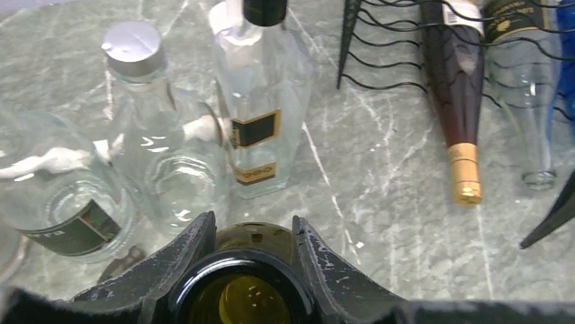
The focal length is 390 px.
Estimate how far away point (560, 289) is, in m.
0.417
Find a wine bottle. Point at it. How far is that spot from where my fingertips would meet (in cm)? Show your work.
Where the fingertips would meet: pixel (257, 224), depth ≈ 14.9 cm
Wine bottle: pixel (451, 25), depth ≈ 47.4 cm
Ahead = object depth - fingertip depth = 47.4 - 14.9 = 32.5 cm
Right of the fingertips ≈ 22.3 cm
Down from the fingertips ≈ -20.3 cm
Distance = √(ahead² + right² + down²) = √(32.5² + 22.3² + (-20.3)²) = 44.3 cm
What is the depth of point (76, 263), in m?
0.400
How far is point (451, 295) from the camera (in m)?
0.408
